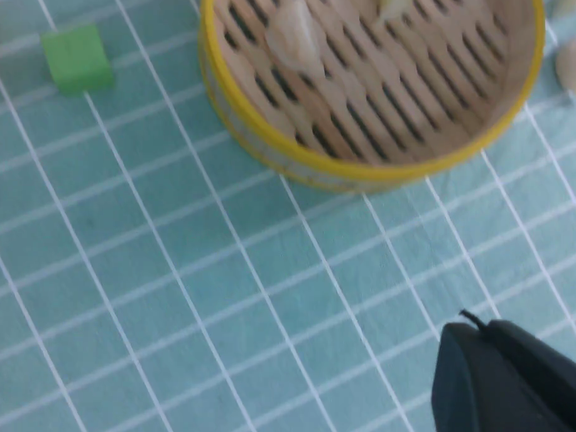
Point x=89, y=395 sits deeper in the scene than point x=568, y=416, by 11.0 inches.
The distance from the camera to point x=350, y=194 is 16.5 inches.
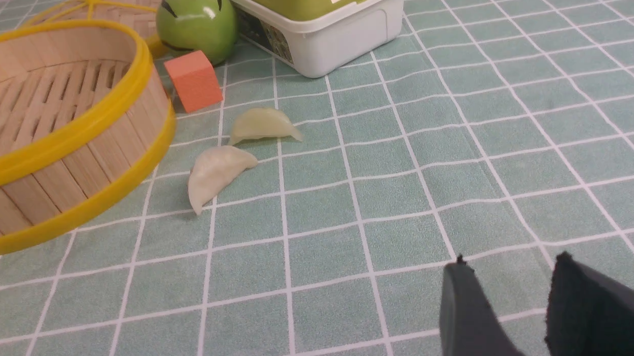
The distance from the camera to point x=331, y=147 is 13.9 inches.
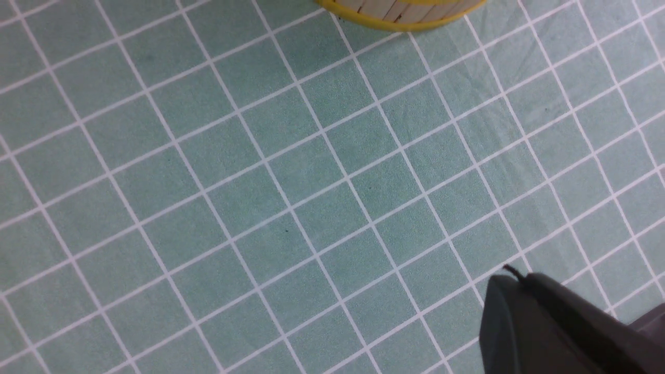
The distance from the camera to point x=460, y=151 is 15.0 inches.
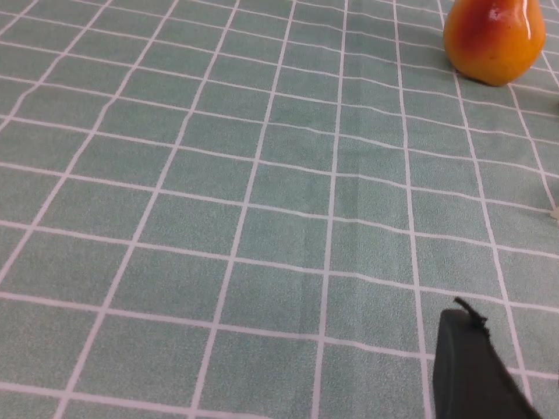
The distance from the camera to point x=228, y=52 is 16.2 inches.
